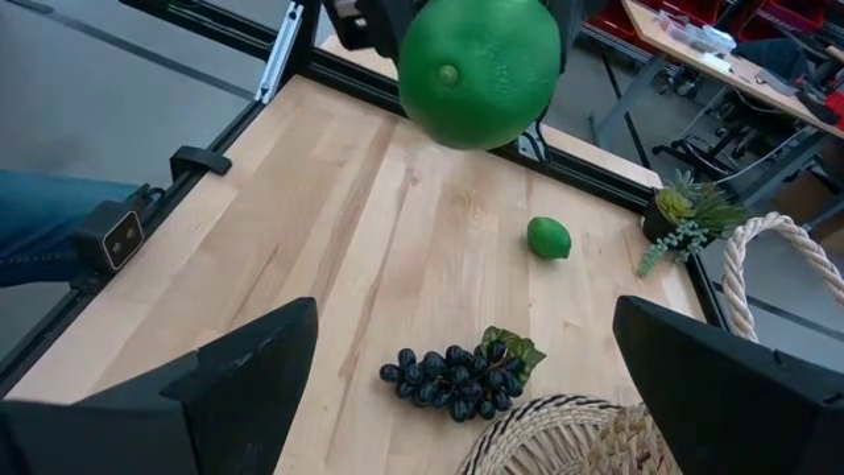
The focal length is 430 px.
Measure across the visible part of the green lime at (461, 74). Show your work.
Real size ≈ 6.1 cm
Opposite edges: (398, 74), (558, 74)
Size in pixels = 558 - 398 = 160 px
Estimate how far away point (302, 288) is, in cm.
43.2
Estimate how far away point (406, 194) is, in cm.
57.8
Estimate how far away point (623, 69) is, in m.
3.705
